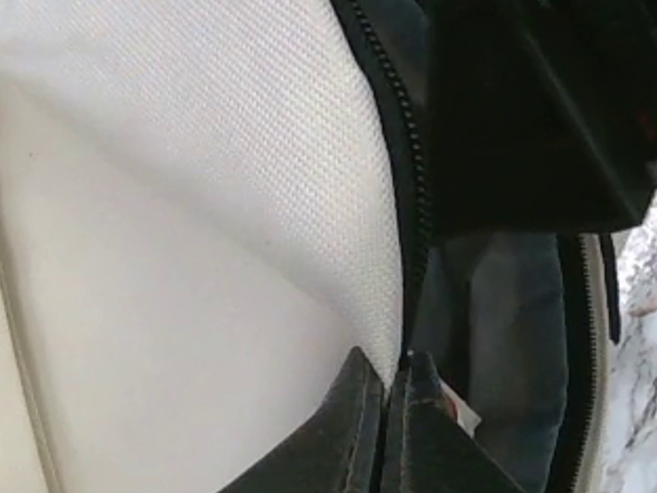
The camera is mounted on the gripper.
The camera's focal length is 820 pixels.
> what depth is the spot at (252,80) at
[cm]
It's 14.7 cm away.
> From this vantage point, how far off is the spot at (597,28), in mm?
Approximately 153 mm.
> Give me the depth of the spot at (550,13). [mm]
Close to 154 mm.
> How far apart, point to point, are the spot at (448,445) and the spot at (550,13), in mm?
roughly 93 mm
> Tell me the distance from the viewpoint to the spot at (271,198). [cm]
About 14.4 cm from the camera.
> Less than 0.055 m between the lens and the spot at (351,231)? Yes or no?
no
